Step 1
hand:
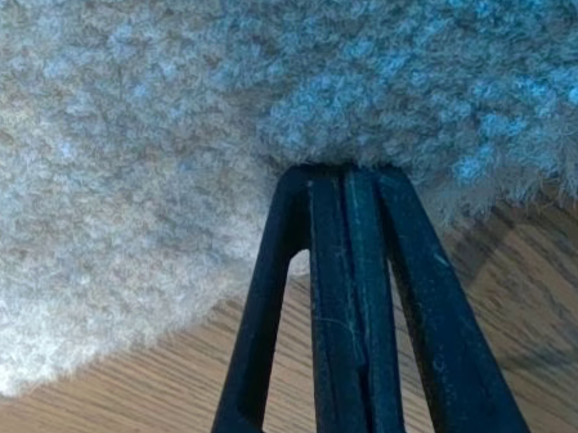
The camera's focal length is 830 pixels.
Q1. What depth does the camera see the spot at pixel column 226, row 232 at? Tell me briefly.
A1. 15.5 cm.

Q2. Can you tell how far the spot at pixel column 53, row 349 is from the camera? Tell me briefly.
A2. Looks like 20.6 cm.

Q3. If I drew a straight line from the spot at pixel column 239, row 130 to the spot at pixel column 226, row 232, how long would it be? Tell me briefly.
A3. Looks like 2.8 cm.

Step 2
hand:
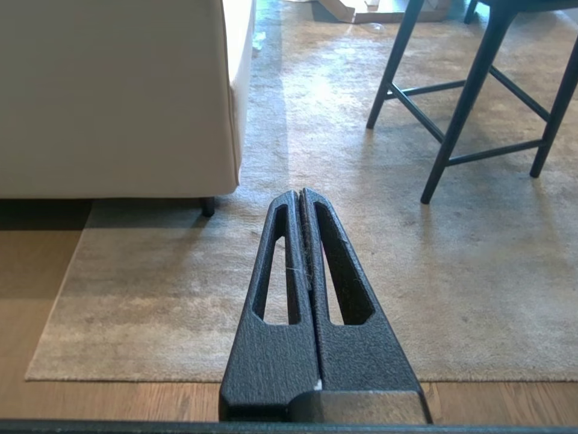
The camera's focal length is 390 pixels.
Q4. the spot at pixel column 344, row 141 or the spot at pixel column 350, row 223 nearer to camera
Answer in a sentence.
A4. The closer one is the spot at pixel column 350, row 223.

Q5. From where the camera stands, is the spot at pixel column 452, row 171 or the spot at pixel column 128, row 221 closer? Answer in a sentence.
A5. The spot at pixel column 128, row 221 is closer.

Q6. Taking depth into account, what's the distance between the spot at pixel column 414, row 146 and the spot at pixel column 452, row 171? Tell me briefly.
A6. Roughly 14.7 cm.

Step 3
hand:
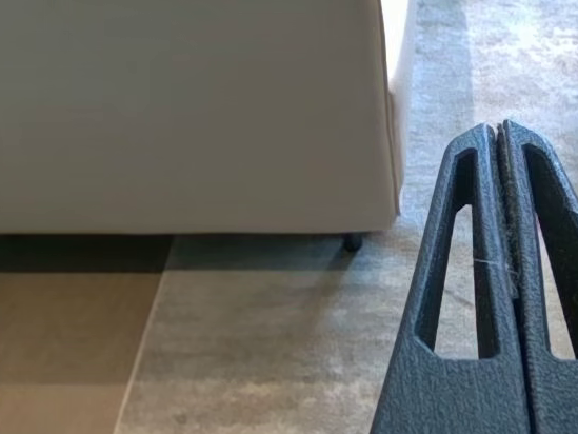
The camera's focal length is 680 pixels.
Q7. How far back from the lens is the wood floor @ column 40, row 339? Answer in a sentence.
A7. It's 127.8 cm away.

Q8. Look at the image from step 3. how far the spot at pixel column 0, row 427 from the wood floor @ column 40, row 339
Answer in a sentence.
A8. It comes to 14.9 cm.

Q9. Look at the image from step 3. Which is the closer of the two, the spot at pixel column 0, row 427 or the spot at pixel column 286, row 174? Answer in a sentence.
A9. The spot at pixel column 286, row 174 is in front.

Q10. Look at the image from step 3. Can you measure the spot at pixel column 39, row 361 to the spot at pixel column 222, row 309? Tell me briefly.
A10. Straight line: 30.2 cm.

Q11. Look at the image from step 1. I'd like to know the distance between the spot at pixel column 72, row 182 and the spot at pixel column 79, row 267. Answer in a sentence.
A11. I get 2.8 cm.

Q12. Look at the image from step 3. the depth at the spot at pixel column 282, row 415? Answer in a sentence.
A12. That's 109.6 cm.

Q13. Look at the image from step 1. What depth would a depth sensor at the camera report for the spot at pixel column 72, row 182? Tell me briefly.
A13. Around 15.3 cm.

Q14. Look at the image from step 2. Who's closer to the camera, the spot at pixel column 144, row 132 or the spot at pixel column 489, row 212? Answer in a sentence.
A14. The spot at pixel column 144, row 132 is the nearer one.

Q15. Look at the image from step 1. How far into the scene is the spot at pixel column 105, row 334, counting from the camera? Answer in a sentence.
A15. The camera is 19.5 cm from the spot at pixel column 105, row 334.

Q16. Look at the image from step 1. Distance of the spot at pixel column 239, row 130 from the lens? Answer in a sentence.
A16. The depth is 13.3 cm.

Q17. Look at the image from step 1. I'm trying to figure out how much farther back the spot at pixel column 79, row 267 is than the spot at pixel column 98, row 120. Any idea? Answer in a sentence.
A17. The spot at pixel column 79, row 267 is 3.7 cm farther back.

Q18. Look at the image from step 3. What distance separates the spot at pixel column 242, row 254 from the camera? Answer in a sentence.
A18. That's 129.2 cm.

